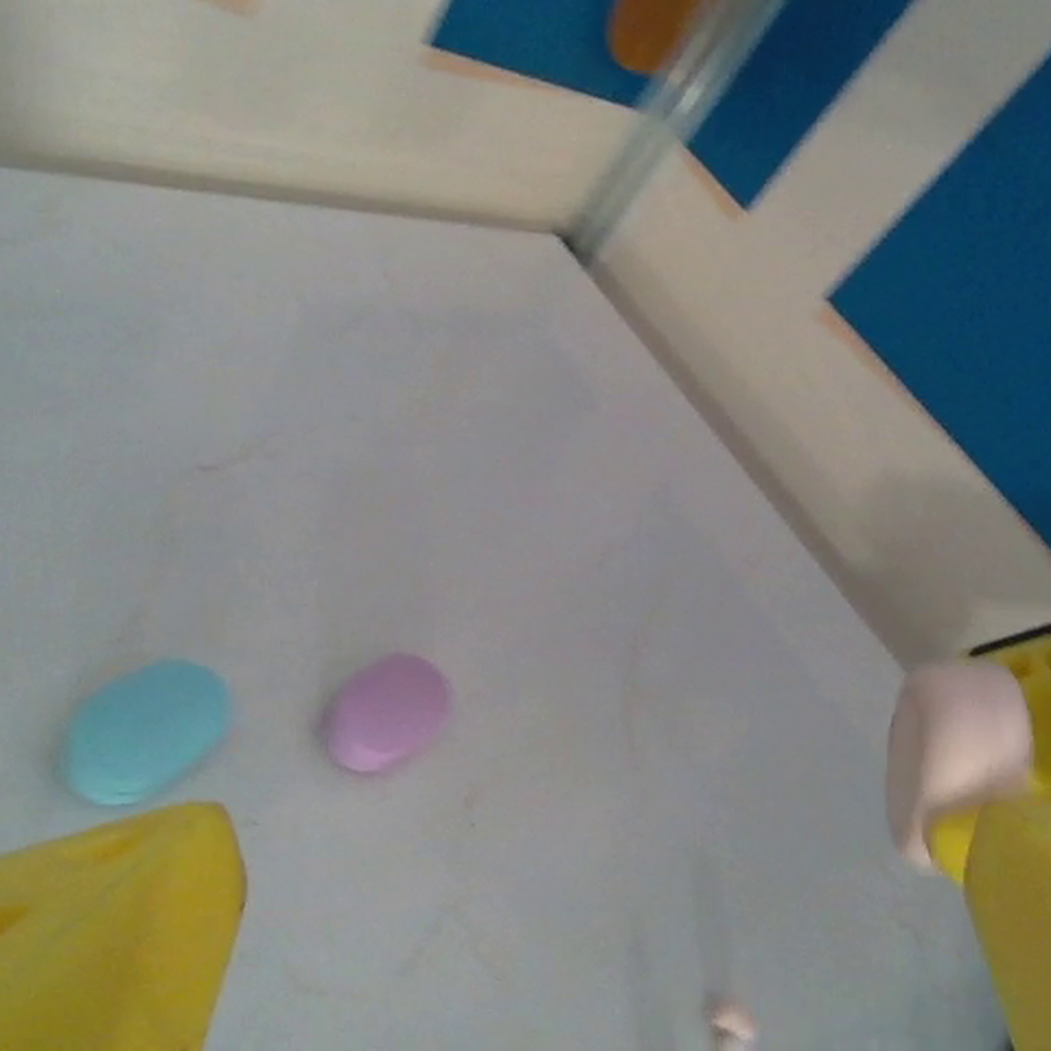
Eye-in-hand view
**Question:** Where should a robot be, right or left of the light blue oval case near <147, 730>, to pull it away from the side edge of the picture it's nearest?
**Answer:** right

**Question:** In a list sorted by increasing x-coordinate, would an object exactly at the image centre come after or before the closed pink oval charging case near <955, 749>?
**Answer:** before

**Question:** Is the right half of the image free of the part of the light blue oval case near <147, 730>?
**Answer:** yes

